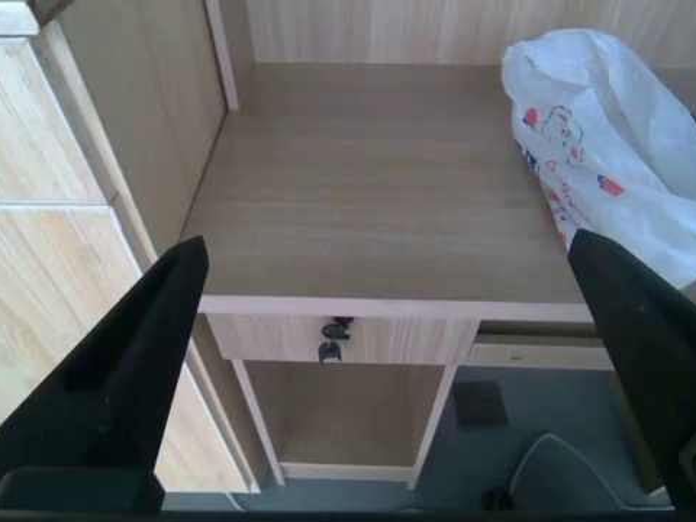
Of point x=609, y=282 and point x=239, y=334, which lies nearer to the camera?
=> point x=609, y=282
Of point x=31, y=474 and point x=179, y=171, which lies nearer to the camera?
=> point x=31, y=474
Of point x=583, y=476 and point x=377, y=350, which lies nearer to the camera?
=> point x=377, y=350
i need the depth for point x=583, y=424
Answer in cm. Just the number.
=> 105.7
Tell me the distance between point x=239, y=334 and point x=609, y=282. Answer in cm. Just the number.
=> 43.5
